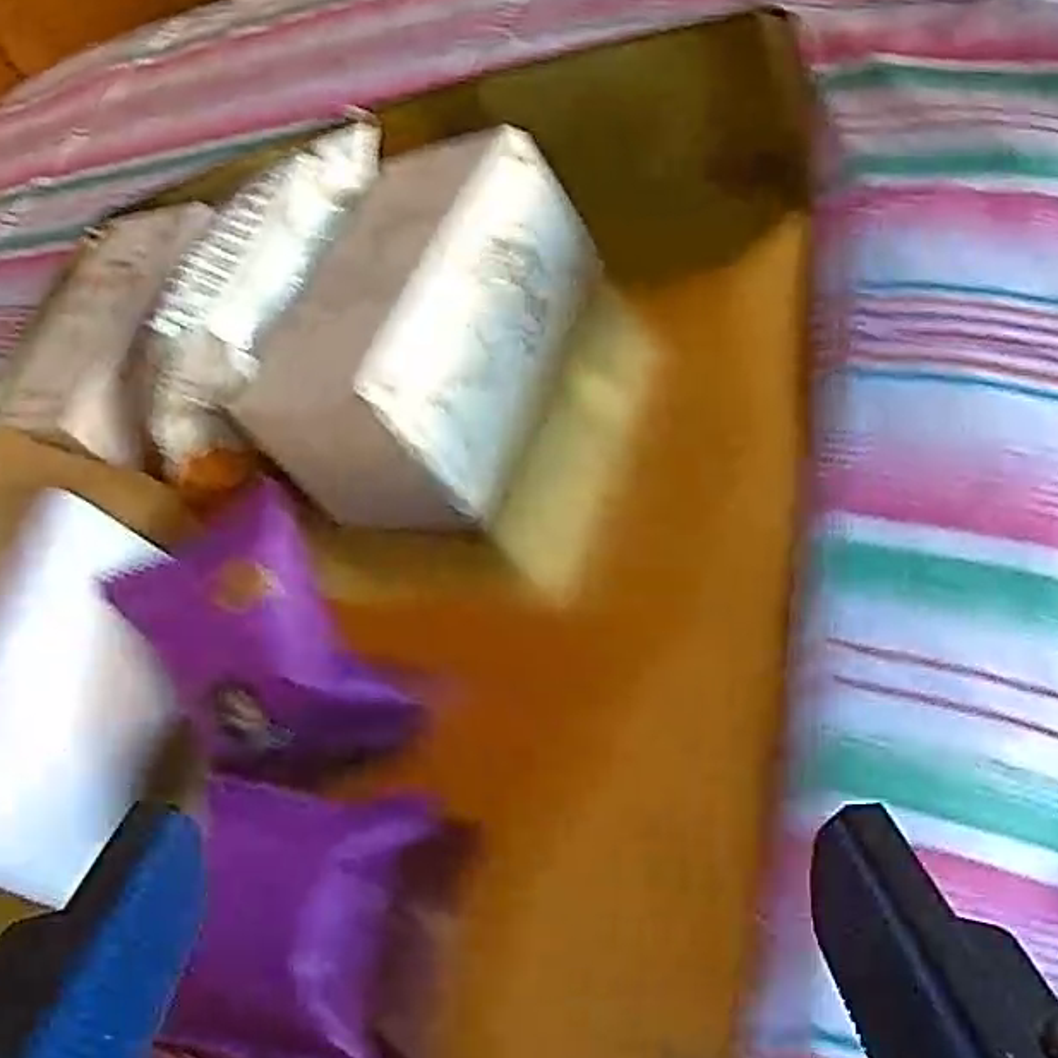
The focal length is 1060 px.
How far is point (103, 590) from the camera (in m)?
0.25
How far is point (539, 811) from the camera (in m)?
0.22
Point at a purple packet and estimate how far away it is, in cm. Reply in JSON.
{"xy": [275, 698], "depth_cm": 22.7}
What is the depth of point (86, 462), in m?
0.29
